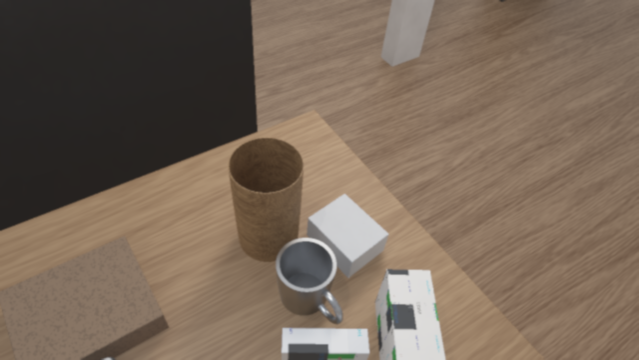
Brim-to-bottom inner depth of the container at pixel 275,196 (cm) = 17.0
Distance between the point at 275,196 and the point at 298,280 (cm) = 17.4
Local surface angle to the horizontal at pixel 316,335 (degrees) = 0
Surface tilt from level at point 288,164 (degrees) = 90
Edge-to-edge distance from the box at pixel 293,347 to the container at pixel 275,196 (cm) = 12.7
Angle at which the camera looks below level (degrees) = 50
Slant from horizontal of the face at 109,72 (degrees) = 90
